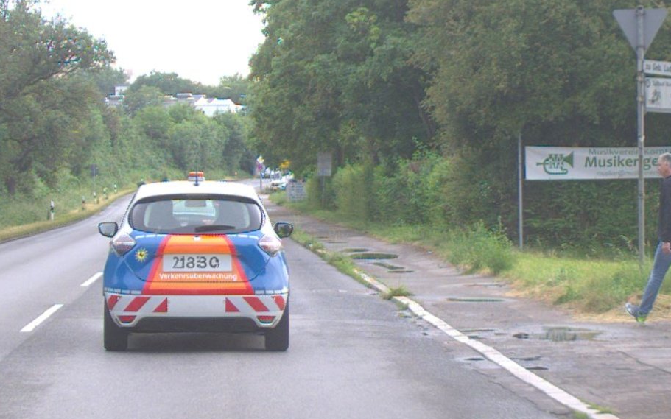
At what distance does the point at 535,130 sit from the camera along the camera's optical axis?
52150mm

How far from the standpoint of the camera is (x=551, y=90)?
169ft

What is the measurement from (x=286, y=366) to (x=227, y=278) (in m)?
1.00

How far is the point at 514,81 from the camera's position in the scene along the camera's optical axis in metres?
51.1

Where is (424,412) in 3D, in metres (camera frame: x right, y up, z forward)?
(0.60, -1.35, 16.95)

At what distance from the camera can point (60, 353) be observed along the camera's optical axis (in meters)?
21.8

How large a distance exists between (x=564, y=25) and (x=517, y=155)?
536 cm

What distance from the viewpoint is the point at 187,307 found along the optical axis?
21.6 m

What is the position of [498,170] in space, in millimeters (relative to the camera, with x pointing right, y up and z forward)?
(3530, 840, 54878)

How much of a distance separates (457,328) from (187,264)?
532 cm

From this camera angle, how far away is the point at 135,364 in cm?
2131

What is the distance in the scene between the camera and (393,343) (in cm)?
2410

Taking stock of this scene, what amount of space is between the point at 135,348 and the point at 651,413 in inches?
268

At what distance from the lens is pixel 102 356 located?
71.4ft

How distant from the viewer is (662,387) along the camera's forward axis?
18.4 metres

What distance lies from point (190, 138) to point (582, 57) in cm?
2985

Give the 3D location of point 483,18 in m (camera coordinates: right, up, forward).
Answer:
(3.21, 4.13, 54.92)

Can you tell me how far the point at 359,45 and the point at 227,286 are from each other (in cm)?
5688
